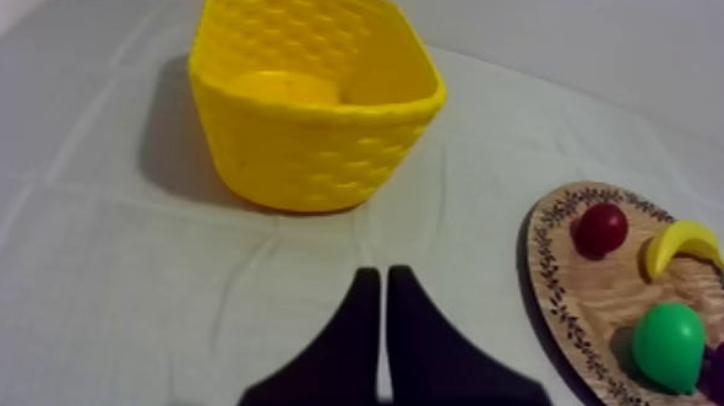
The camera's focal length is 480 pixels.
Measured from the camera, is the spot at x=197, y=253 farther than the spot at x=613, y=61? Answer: No
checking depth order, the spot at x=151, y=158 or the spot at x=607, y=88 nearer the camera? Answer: Closer: the spot at x=151, y=158
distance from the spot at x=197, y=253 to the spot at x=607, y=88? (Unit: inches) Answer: Approximately 26.9 inches.
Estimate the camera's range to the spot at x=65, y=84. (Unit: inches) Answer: I'd say 16.9 inches.
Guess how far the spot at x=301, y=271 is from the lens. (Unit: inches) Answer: Maybe 13.6 inches.
